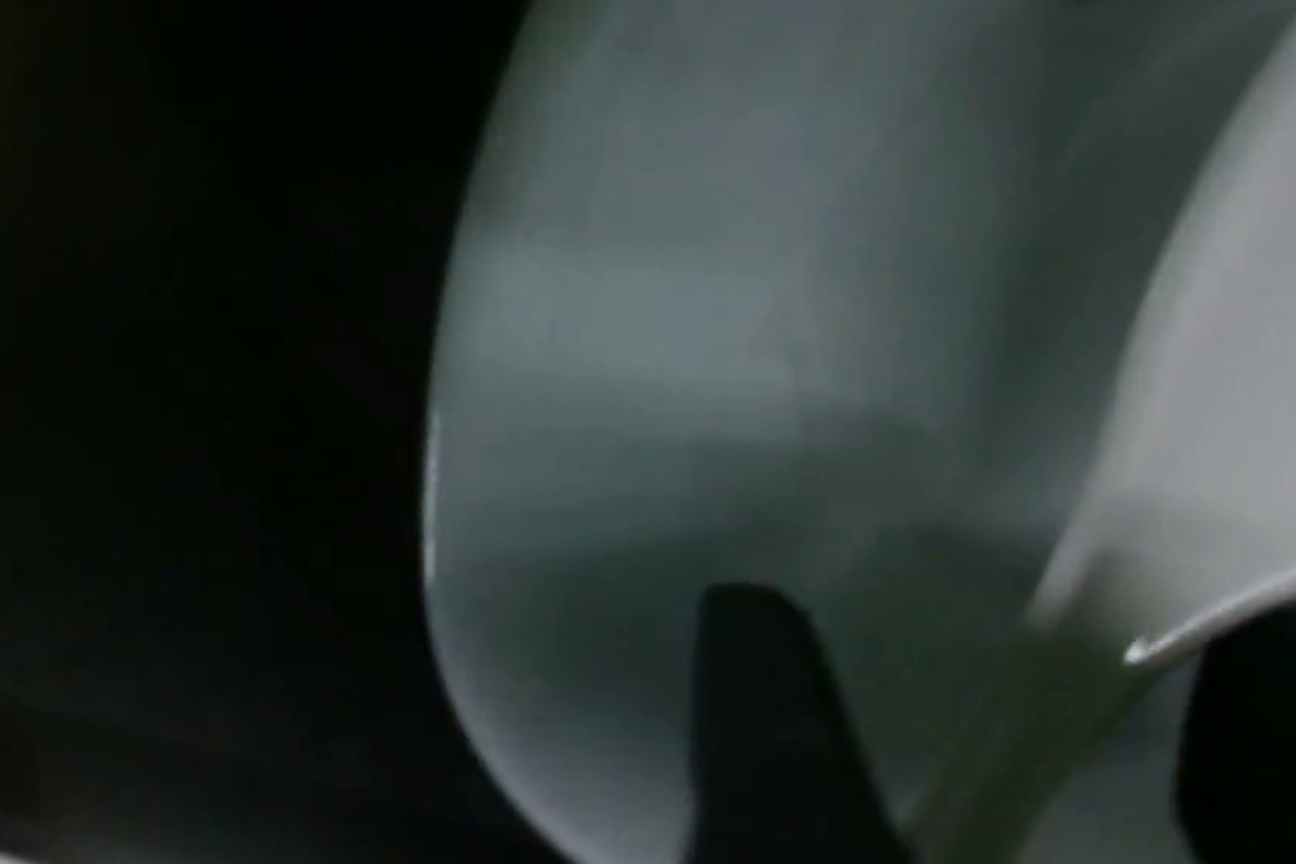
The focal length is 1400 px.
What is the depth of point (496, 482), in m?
0.12
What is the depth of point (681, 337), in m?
0.11
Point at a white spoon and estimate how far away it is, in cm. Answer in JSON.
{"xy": [1269, 460], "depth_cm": 10.9}
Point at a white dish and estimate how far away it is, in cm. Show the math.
Pixel: (844, 141)
Edge pixels: (520, 42), (1113, 367)
Span in pixels = sqrt((1113 - 520)^2 + (367 - 42)^2) = 676 px
Actual span ≈ 5.5 cm
Distance = focal length * actual span / span in pixels = 1400 * 5.5 / 676 = 11.4 cm
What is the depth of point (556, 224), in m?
0.11
